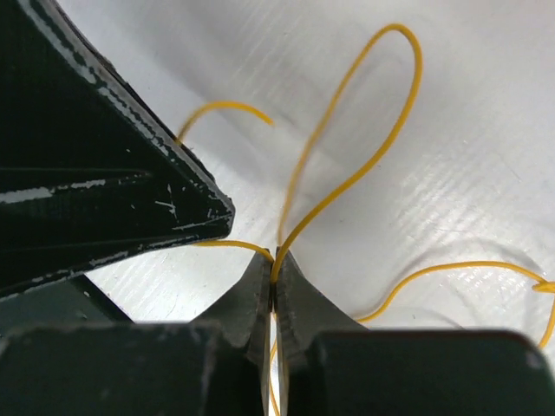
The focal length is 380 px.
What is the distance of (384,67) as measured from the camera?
14.6cm

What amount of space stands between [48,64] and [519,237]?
0.538 feet

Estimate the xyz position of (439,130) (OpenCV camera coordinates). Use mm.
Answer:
(63, -30, 146)

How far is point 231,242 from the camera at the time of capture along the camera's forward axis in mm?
175

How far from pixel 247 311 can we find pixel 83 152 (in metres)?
0.054

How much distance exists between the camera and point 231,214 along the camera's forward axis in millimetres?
121

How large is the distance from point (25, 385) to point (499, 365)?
0.126ft

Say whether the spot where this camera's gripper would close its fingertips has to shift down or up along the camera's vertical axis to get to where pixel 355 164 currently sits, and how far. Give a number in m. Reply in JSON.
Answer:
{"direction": "up", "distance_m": 0.036}

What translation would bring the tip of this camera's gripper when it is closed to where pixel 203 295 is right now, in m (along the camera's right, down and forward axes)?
(-0.035, 0.025, 0.036)

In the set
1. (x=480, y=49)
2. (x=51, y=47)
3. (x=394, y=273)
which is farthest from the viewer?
(x=394, y=273)

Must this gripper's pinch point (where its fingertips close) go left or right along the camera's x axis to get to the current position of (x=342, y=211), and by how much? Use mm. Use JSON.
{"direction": "right", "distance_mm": 30}

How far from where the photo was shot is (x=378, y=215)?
15.8 centimetres

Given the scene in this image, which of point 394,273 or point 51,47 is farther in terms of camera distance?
point 394,273

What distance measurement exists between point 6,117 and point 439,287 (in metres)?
0.157

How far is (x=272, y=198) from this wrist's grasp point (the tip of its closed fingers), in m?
0.029

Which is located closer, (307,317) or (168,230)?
(307,317)

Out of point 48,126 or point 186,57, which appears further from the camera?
point 186,57

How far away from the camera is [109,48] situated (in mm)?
171

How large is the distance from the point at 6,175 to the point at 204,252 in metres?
0.106

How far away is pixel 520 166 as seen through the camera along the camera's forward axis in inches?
5.59

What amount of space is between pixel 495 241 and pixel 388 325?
0.057 meters

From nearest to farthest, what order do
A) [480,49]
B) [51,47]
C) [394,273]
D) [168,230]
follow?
[51,47]
[168,230]
[480,49]
[394,273]

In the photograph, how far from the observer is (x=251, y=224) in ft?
0.563

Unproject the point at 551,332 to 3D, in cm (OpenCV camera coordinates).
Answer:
(11.1, 5.1, 15.1)

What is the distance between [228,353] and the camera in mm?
40

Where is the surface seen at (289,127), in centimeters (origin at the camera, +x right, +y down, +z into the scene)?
(0.5, -3.4, 15.9)

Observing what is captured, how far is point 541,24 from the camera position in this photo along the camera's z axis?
0.132 meters
